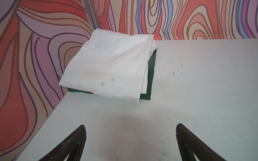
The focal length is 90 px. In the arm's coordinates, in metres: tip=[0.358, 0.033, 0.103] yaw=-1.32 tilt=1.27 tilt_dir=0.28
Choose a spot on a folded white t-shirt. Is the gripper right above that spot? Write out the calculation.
Folded white t-shirt: pixel (108, 65)
Going straight down, the gripper lands at: (134, 150)
Offset right in the image: about -0.052 m
Offset up in the image: about 0.154 m
Image right, in the arm's axes = (cos(yaw), sin(yaw)) = (cos(-1.32), sin(-1.32)) = (0.248, -0.969)
Image up, in the arm's axes = (-sin(yaw), cos(yaw)) = (0.969, 0.248)
Move = offset right * image right + offset up * image up = -0.052 * (0.248, -0.969) + 0.154 * (0.969, 0.248) = (0.136, 0.089) m
Target = tip + move = (0.358, 0.033) + (0.136, 0.089) = (0.494, 0.122) m
Length of the move = sqrt(0.136^2 + 0.089^2) = 0.163 m
Lined up (within 0.02 m)? 0.163 >= 0.02, so no
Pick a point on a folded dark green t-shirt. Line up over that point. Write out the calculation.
Folded dark green t-shirt: pixel (151, 72)
Going straight down, the gripper lands at: (134, 150)
Offset right in the image: about 0.061 m
Offset up in the image: about 0.174 m
Image right, in the arm's axes = (cos(yaw), sin(yaw)) = (cos(-1.32), sin(-1.32)) = (0.248, -0.969)
Image up, in the arm's axes = (-sin(yaw), cos(yaw)) = (0.969, 0.248)
Move = offset right * image right + offset up * image up = 0.061 * (0.248, -0.969) + 0.174 * (0.969, 0.248) = (0.184, -0.016) m
Target = tip + move = (0.358, 0.033) + (0.184, -0.016) = (0.542, 0.017) m
Length of the move = sqrt(0.184^2 + (-0.016)^2) = 0.185 m
Lined up before the move (within 0.02 m)? 0.185 >= 0.02, so no
